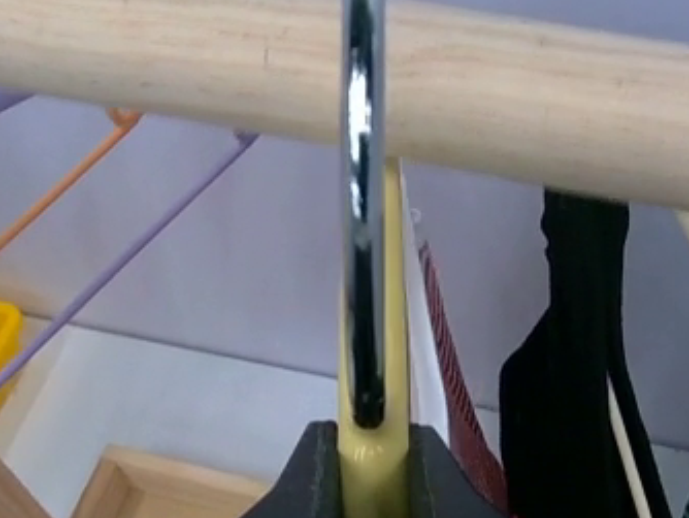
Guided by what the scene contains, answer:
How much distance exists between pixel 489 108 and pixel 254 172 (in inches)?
17.76

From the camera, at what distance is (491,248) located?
575 millimetres

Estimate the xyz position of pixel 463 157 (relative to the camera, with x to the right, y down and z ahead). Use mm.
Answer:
(21, -18, 146)

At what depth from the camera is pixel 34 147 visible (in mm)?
621

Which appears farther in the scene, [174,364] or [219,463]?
[174,364]

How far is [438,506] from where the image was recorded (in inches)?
3.74

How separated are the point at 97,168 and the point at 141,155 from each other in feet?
0.15

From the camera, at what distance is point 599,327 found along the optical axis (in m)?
0.31

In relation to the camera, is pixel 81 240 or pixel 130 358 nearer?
pixel 81 240

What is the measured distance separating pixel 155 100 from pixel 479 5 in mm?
321

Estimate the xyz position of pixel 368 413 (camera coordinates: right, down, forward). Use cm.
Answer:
(0.4, 2.3, 11.9)

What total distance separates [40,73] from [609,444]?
23.7 centimetres

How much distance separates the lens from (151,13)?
149 mm

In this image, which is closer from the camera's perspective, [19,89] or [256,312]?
[19,89]

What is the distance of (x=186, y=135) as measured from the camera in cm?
56.9

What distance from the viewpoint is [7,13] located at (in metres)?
0.15

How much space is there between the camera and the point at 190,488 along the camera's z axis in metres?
0.65

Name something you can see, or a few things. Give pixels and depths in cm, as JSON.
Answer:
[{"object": "black garment", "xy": [584, 343], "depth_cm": 31.3}]
